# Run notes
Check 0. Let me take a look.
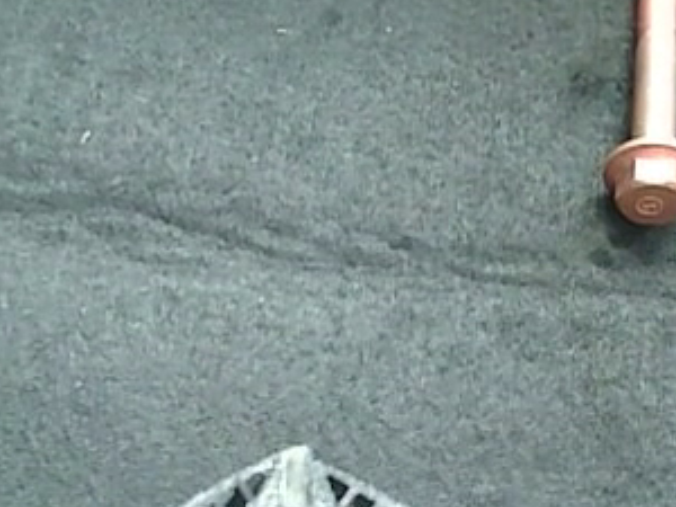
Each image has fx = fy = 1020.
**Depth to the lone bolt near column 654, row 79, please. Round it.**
roughly 22 cm

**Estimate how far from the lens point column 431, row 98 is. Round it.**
roughly 22 cm

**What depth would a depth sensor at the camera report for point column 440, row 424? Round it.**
roughly 18 cm

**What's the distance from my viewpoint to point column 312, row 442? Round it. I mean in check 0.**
roughly 18 cm

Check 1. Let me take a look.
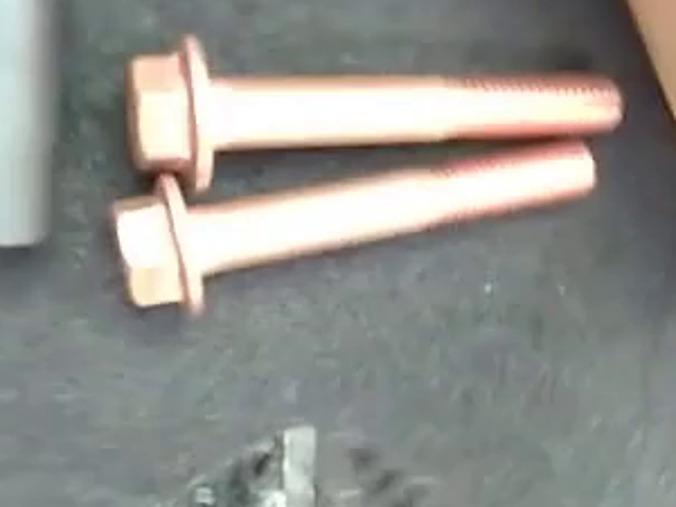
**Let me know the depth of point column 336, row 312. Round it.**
roughly 15 cm

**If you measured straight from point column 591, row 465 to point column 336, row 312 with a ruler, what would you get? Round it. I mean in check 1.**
roughly 5 cm

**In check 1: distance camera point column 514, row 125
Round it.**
roughly 15 cm

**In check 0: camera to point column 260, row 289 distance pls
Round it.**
roughly 20 cm

